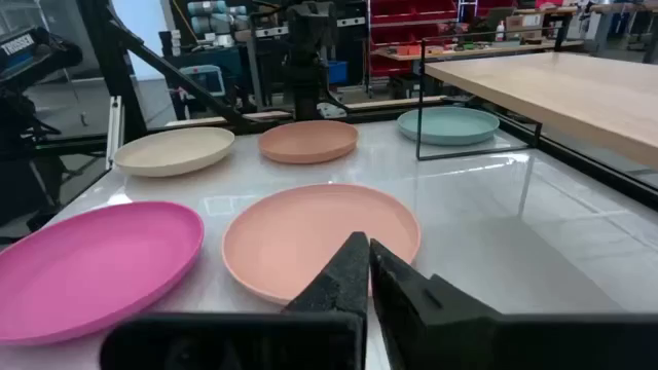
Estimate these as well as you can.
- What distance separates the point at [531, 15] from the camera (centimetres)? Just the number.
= 305.3
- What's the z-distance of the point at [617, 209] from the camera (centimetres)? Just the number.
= 36.8
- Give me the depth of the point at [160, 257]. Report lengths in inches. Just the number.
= 13.2
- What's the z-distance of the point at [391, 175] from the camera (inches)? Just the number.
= 19.0
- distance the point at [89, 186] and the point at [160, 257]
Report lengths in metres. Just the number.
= 0.278
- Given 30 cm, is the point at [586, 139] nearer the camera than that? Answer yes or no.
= yes
